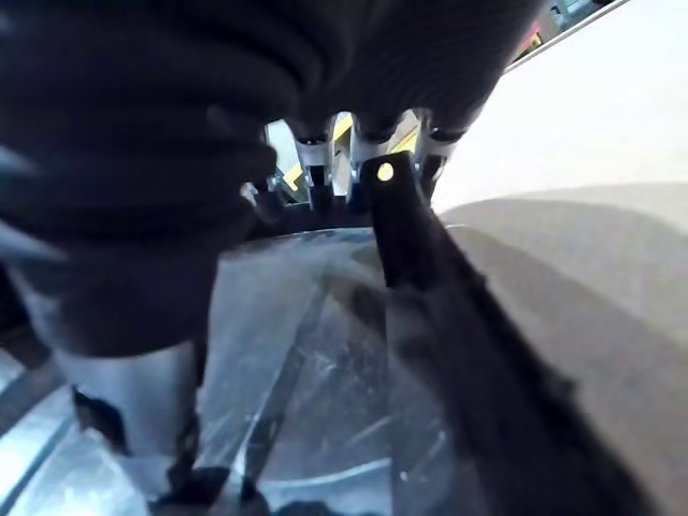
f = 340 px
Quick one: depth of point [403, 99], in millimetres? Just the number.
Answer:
86
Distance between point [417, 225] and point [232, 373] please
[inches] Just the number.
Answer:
3.6
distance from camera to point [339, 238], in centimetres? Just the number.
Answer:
16.2
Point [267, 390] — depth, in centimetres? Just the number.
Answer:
12.8
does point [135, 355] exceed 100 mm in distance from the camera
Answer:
no
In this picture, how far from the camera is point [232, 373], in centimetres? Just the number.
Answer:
13.7
